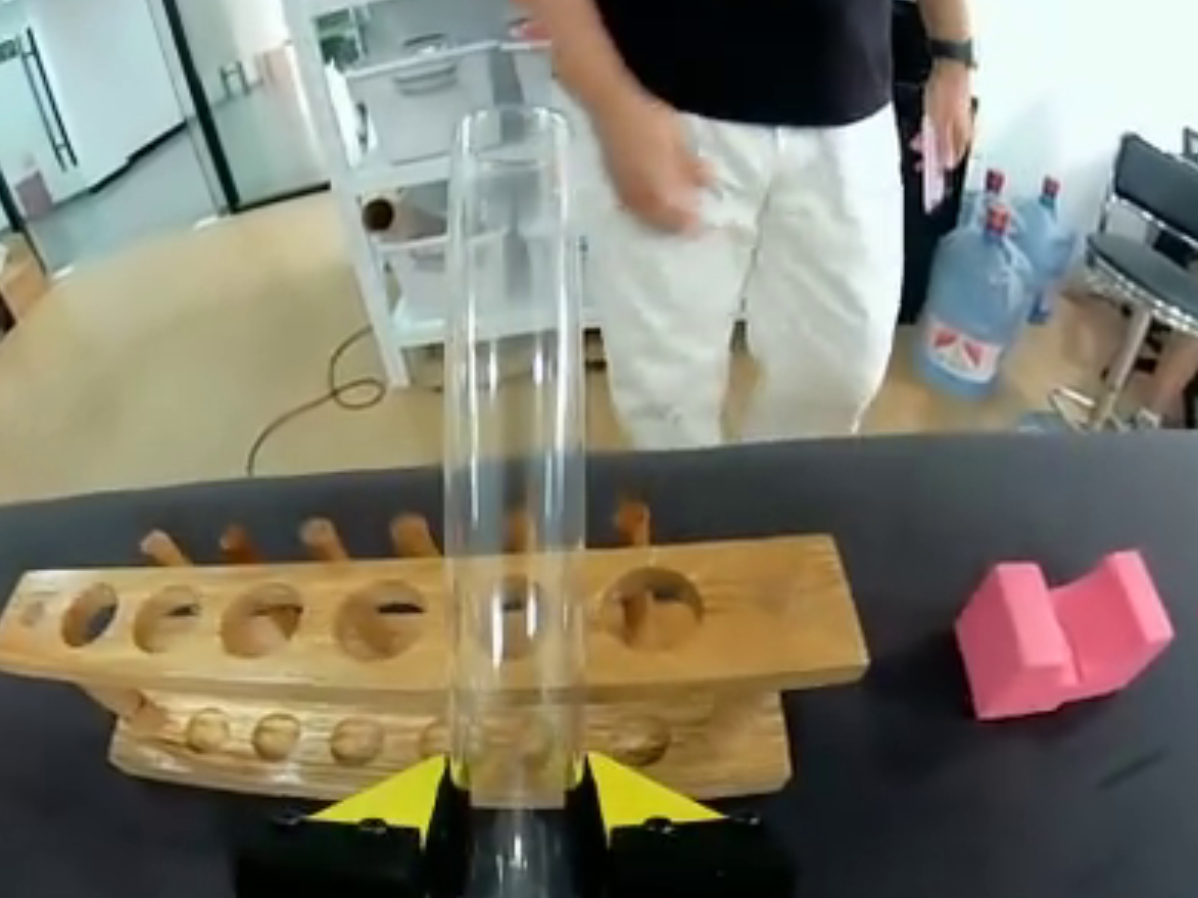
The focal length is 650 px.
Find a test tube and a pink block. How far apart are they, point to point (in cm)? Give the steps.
Test tube: at (510, 249), depth ≈ 10.4 cm
Pink block: at (1015, 648), depth ≈ 16.5 cm
Difference in the image plane ≈ 18.1 cm
Depth difference = 16.5 − 10.4 = 6.1 cm
Straight-line distance = √(difference in the image plane² + depth difference²) = √(18.1² + 6.1²) = 19.1 cm
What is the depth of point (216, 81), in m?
2.412
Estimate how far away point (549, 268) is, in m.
0.104
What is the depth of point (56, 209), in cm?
329.4
